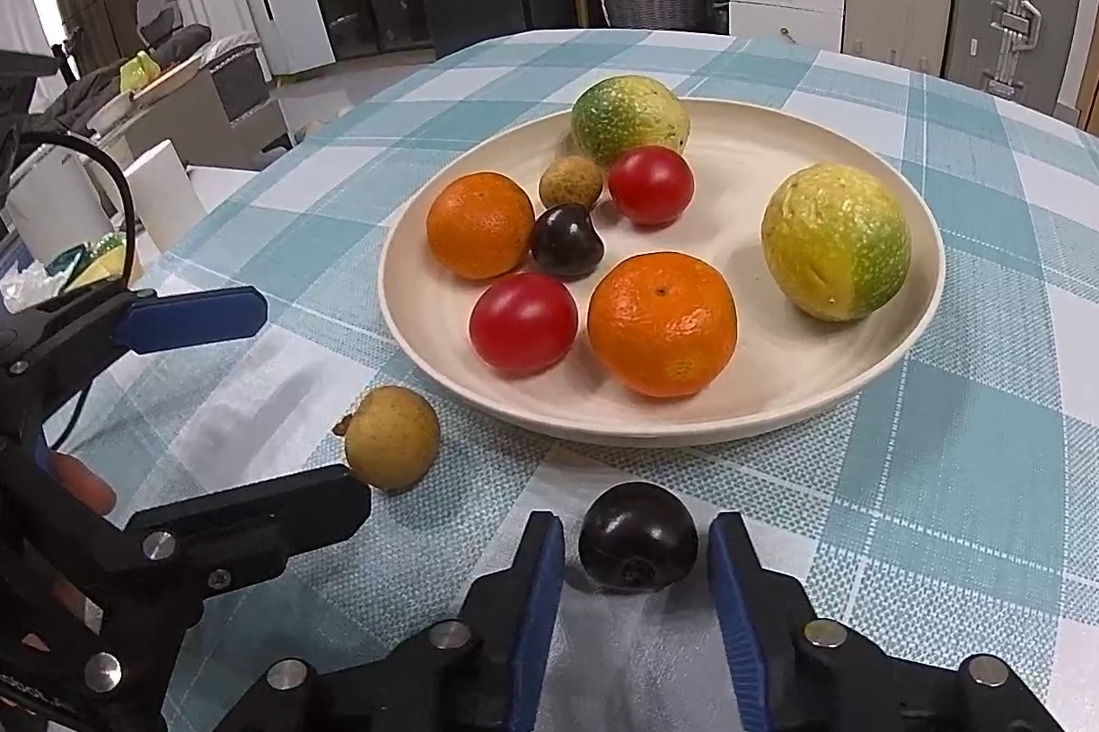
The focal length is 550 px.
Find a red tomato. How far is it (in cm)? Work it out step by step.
Pixel: (525, 317)
Endpoints: (469, 324), (577, 324)
Size in pixels = 577 - 469 = 108 px
Actual size: about 3.4 cm
Distance = focal length * actual size / size in pixels = 550 * 3.4 / 108 = 17.3 cm
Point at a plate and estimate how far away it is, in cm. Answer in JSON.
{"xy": [795, 365], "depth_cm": 17.6}
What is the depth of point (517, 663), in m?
0.076
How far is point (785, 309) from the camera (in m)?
0.194
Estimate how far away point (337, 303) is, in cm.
22.6
